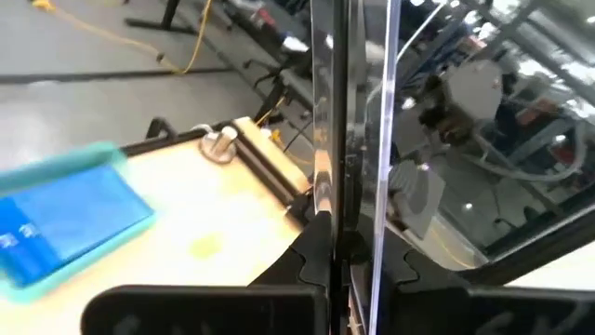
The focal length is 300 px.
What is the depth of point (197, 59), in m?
2.977
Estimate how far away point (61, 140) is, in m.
1.571
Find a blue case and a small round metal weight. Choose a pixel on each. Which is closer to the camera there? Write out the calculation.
Blue case: at (75, 213), depth ≈ 49.2 cm
Small round metal weight: at (216, 145), depth ≈ 80.9 cm
Compare the depths: 49.2 < 80.9
Closer: blue case
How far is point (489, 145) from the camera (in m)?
3.399
